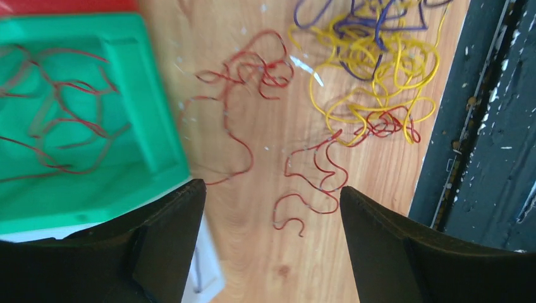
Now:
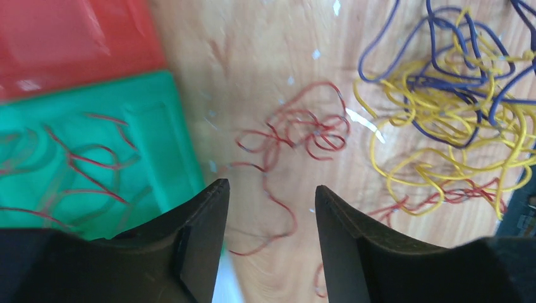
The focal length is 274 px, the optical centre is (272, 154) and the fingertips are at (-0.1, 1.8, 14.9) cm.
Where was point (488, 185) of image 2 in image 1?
[404, 118]
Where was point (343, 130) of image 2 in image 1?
[288, 73]
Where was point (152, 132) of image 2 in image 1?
[126, 63]
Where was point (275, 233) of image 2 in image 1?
[237, 170]
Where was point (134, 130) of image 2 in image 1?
[112, 59]
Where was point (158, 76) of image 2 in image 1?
[132, 16]
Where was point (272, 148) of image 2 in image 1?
[230, 90]
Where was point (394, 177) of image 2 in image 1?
[333, 116]
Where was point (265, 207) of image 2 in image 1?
[227, 145]
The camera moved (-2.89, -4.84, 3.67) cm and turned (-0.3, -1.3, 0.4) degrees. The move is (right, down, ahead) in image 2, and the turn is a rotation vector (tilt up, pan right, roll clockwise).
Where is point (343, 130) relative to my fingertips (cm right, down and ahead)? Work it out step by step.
In image 1: (288, 73)
Lens distortion: small
Without the rotation = (288, 73) rotated by (0.3, 1.3, -0.4) degrees = (294, 71)
Disparity in y = 71 - 130 = -59 px
Pixels from centre = 71 - 154 = -83 px
Depth = (focal length * move down - pixels from centre * move ahead) / disparity = (274 * (-4.84) - (-83) * 3.67) / (-59) = (-1326.16 - (-304.61)) / (-59) = -1021.55 / (-59) = 17.3 cm
Right of the camera = (x - centre x) * depth / focal length = (343 - 272) * 17.3 / 274 = 4.5 cm
Down from the camera = (y - centre y) * depth / focal length = (130 - 154) * 17.3 / 274 = -1.5 cm
Offset = (right, down, depth) - fingertips = (4.5, -1.5, 17.3) - (-0.1, 1.8, 14.9) = (4.6, -3.3, 2.4) cm
Is that point where the fingertips would close? no
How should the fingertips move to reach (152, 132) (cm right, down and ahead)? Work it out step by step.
In image 1: (126, 63)
Lens distortion: small
Without the rotation = (126, 63) rotated by (0.3, 1.3, -0.4) degrees = (133, 63)
Disparity in y = 63 - 132 = -69 px
Pixels from centre = 63 - 154 = -91 px
Depth = (focal length * move down - pixels from centre * move ahead) / disparity = (274 * (-4.84) - (-91) * 3.67) / (-69) = (-1326.16 - (-333.97)) / (-69) = -992.19 / (-69) = 14.4 cm
Right of the camera = (x - centre x) * depth / focal length = (152 - 272) * 14.4 / 274 = -6.3 cm
Down from the camera = (y - centre y) * depth / focal length = (132 - 154) * 14.4 / 274 = -1.2 cm
Offset = (right, down, depth) - fingertips = (-6.3, -1.2, 14.4) - (-0.1, 1.8, 14.9) = (-6.2, -3.0, -0.5) cm
Is that point where the fingertips would close? no
